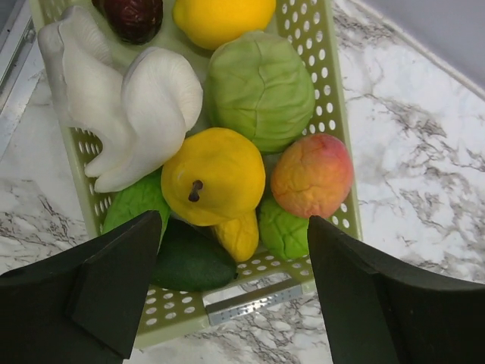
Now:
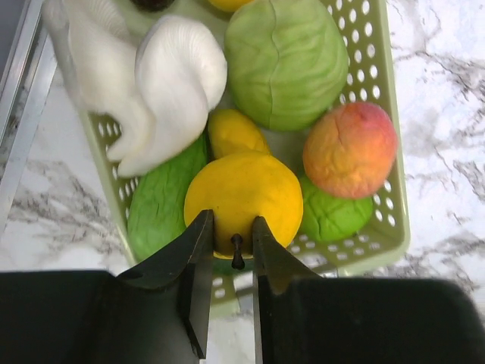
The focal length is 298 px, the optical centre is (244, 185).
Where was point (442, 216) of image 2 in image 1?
[392, 238]
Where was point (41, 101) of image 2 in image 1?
[14, 119]
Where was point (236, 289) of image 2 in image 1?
[205, 305]
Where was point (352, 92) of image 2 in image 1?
[312, 125]
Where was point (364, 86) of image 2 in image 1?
[322, 119]
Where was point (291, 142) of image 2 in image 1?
hidden
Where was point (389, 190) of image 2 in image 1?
[345, 212]
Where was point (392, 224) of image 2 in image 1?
hidden
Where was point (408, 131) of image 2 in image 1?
[361, 161]
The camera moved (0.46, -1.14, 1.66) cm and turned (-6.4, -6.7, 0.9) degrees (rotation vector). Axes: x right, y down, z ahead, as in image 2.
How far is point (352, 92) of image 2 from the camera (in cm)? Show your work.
Match in image 1: (312, 125)
Lens distortion: small
Without the rotation = (312, 125) rotated by (6.4, 6.7, -0.9) degrees = (351, 85)
Parallax in y = 85 - 92 = -7 px, too small to triangulate
Depth ≈ 24.9 cm
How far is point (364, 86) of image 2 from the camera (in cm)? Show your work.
Match in image 1: (322, 119)
Lens distortion: small
Without the rotation = (322, 119) rotated by (6.4, 6.7, -0.9) degrees = (363, 78)
Parallax in y = 78 - 86 = -8 px, too small to triangulate
Depth ≈ 23.1 cm
